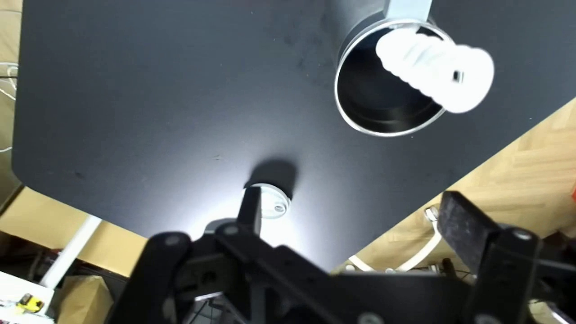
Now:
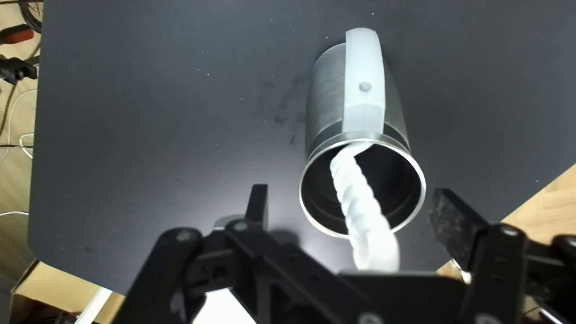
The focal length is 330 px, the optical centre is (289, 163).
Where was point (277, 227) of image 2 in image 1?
[275, 157]
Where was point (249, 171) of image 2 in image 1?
[253, 96]
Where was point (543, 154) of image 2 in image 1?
[541, 91]
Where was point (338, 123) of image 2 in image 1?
[378, 12]
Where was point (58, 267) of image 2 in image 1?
[44, 193]
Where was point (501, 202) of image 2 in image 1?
[495, 139]
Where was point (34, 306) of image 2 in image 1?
[12, 242]
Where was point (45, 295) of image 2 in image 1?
[25, 231]
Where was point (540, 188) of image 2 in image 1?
[532, 126]
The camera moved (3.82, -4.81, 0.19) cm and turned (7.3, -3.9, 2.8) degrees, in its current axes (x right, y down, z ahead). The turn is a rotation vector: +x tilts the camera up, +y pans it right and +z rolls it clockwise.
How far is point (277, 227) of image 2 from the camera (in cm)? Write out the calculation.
In image 1: (275, 157)
Lens distortion: small
With the camera's turn undone = (275, 157) rotated by (-7.3, 3.9, -2.8) degrees = (298, 199)
Parallax in y = 199 - 227 = -28 px
Pixels from centre = 199 - 163 = 36 px
Depth = (focal length × move down - pixels from centre × move ahead) / parallax = (330 × (-4.81) - 36 × 0.19) / (-28) = (-1587.3 - 6.84) / (-28) = -1594.14 / (-28) = 56.9 cm
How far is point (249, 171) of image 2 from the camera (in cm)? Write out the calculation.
In image 1: (253, 96)
Lens distortion: small
With the camera's turn undone = (253, 96) rotated by (-7.3, 3.9, -2.8) degrees = (274, 140)
Parallax in y = 140 - 171 = -31 px
Pixels from centre = 140 - 163 = -23 px
Depth = (focal length × move down - pixels from centre × move ahead) / parallax = (330 × (-4.81) - (-23) × 0.19) / (-31) = (-1587.3 - (-4.37)) / (-31) = -1582.93 / (-31) = 51.1 cm
